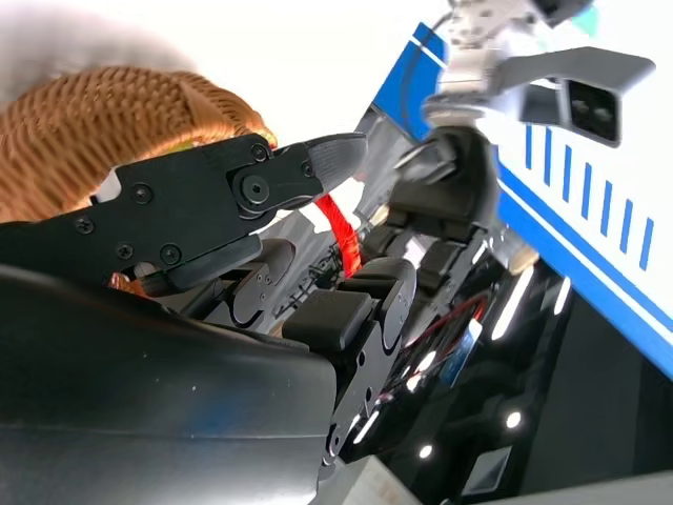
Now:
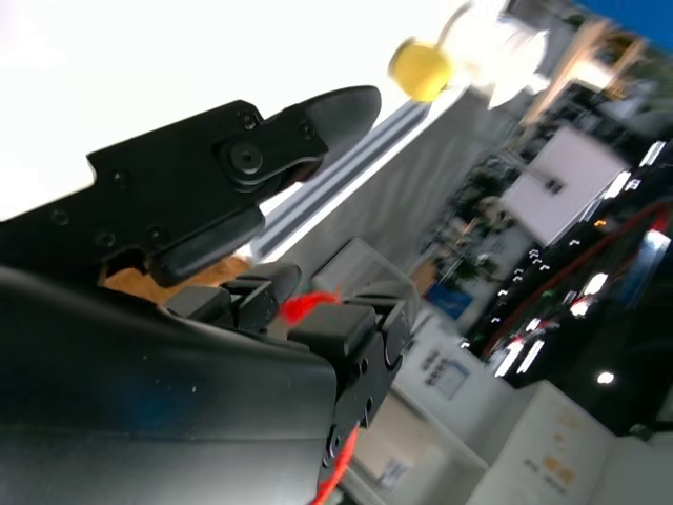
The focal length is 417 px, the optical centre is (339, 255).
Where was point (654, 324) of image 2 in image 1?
[468, 403]
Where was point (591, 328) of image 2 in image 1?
[419, 403]
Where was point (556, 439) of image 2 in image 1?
out of view
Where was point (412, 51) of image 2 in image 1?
hidden
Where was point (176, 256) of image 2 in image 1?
on the gripper
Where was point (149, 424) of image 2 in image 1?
on the gripper
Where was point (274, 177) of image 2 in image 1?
on the gripper
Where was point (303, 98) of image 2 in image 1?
hidden
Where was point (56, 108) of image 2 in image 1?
out of view
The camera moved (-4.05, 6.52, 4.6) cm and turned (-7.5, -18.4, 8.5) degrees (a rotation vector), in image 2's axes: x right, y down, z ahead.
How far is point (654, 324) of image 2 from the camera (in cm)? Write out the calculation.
Match in image 1: (468, 403)
Lens distortion: small
With the camera's turn undone = (468, 403) rotated by (7.5, 18.4, -8.5) degrees = (649, 330)
Shift in y = 330 - 324 = 6 px, too small to triangulate
Estimated depth ≈ 371.9 cm
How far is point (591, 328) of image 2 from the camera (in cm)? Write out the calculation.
Match in image 1: (419, 403)
Lens distortion: small
With the camera's turn undone = (419, 403) rotated by (7.5, 18.4, -8.5) degrees = (586, 334)
Shift in y = 334 - 328 = 6 px, too small to triangulate
Estimated depth ≈ 431.5 cm
